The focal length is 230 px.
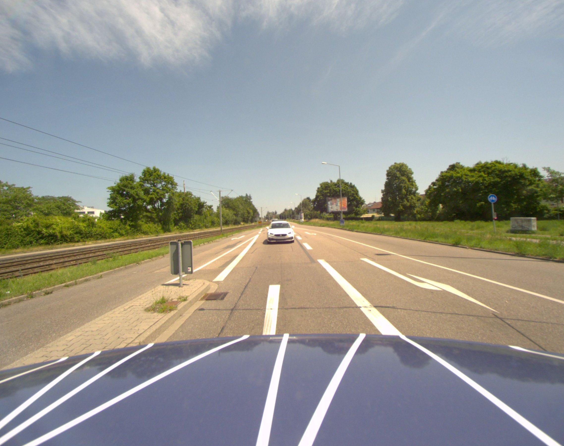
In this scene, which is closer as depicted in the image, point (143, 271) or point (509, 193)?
point (143, 271)

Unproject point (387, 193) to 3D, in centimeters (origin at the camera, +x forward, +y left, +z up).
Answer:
(5634, -2667, 749)

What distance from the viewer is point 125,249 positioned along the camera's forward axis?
18.2 meters

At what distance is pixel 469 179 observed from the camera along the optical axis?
34.8 m

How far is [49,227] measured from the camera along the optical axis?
72.1ft

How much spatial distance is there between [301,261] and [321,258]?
0.97 meters

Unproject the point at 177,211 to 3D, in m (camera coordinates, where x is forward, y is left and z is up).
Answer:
(46.87, 21.51, 2.32)

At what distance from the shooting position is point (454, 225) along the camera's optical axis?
2555cm

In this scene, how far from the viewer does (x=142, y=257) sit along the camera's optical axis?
1136 cm

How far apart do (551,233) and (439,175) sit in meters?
27.9

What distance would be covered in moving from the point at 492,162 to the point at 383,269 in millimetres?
44181

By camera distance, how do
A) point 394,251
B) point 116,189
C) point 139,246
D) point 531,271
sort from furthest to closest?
point 116,189
point 139,246
point 394,251
point 531,271

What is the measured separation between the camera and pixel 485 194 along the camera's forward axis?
34.2 m

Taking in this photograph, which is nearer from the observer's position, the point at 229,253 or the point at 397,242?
the point at 229,253

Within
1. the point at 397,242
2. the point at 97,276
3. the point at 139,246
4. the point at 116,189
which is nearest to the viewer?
the point at 97,276

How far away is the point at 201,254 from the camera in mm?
12728

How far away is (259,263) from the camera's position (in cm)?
877

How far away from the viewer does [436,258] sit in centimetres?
888

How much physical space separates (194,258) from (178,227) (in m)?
39.2

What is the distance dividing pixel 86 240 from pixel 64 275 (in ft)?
72.2

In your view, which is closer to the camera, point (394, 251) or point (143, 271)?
point (143, 271)

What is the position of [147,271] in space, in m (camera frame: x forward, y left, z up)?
(8.74, 5.13, -1.87)

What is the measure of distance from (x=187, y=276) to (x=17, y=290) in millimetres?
5317
